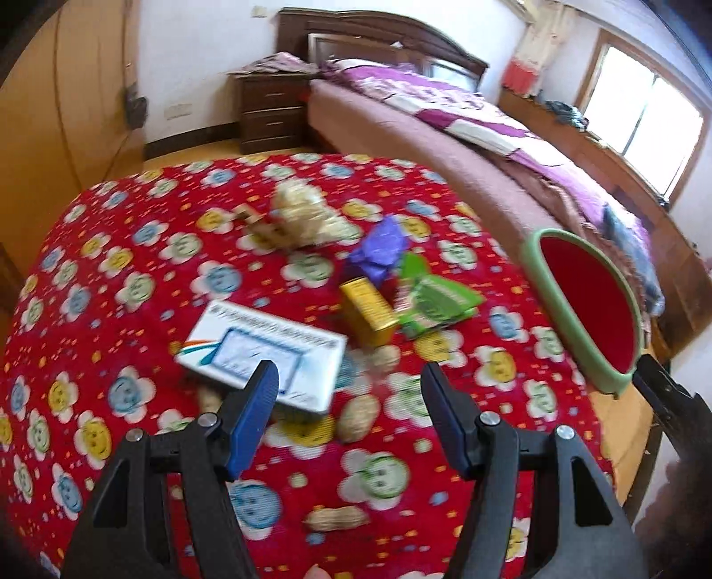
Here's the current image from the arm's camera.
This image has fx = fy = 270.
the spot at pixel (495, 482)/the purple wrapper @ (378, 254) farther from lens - The purple wrapper @ (378, 254)
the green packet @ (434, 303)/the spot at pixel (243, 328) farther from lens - The green packet @ (434, 303)
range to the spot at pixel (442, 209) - 30.1 centimetres
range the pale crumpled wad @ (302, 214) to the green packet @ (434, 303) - 11.9 centimetres
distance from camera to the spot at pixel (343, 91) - 113.1 centimetres
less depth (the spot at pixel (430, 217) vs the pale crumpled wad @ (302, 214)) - The pale crumpled wad @ (302, 214)
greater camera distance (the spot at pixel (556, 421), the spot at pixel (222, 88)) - The spot at pixel (222, 88)
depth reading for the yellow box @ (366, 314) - 16.1 centimetres
